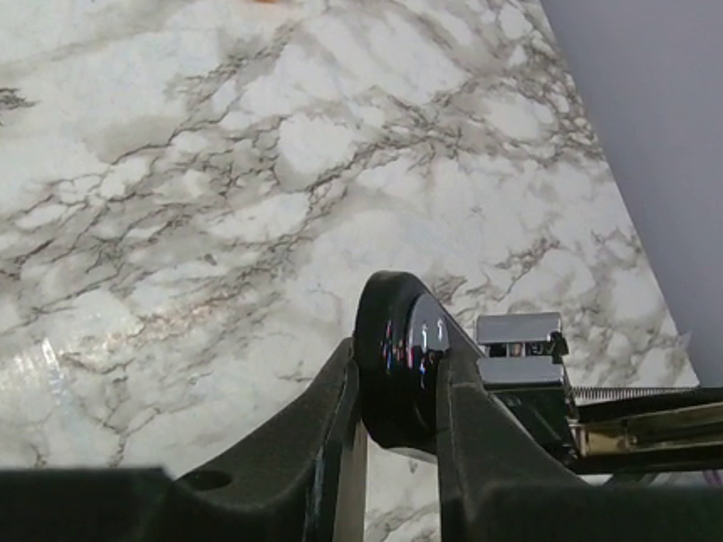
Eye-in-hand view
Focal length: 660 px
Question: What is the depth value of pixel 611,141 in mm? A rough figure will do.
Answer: I'd estimate 745 millimeters.

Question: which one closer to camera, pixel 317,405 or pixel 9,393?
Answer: Looks like pixel 317,405.

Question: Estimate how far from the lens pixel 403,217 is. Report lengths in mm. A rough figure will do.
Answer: Roughly 488 millimeters from the viewpoint.

